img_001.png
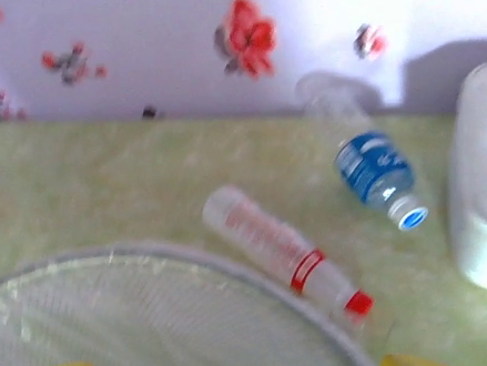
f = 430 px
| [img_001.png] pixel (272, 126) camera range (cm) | 63 |
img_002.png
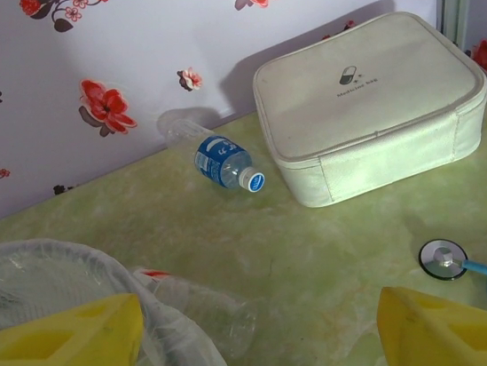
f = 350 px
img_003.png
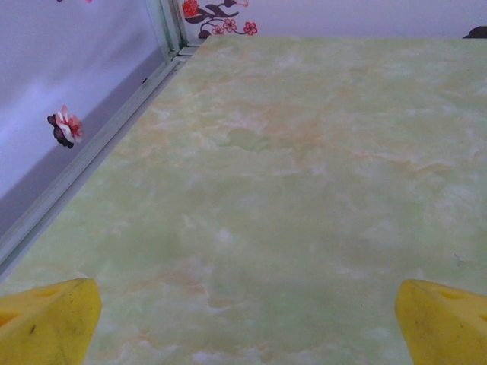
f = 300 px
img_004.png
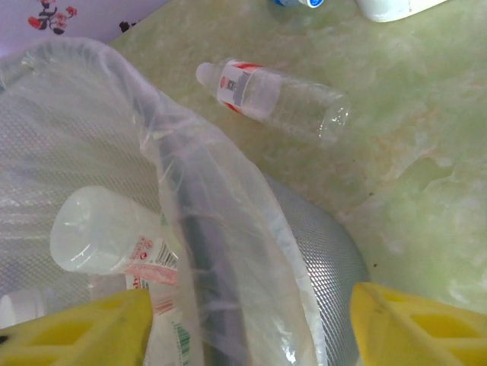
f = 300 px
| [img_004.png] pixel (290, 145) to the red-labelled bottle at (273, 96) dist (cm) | 7 |
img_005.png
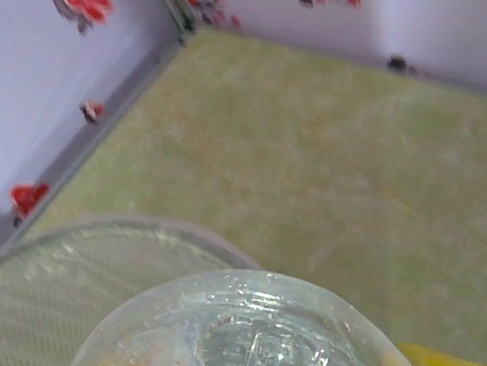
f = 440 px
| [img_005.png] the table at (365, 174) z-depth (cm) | 50 |
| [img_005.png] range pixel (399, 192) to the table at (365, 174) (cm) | 5 |
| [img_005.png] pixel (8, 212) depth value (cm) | 71 |
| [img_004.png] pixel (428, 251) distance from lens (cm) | 27 |
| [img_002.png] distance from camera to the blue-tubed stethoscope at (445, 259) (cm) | 35 |
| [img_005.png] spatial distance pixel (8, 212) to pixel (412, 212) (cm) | 61 |
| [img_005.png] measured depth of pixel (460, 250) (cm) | 42 |
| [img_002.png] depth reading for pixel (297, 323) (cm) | 38 |
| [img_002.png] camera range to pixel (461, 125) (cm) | 37 |
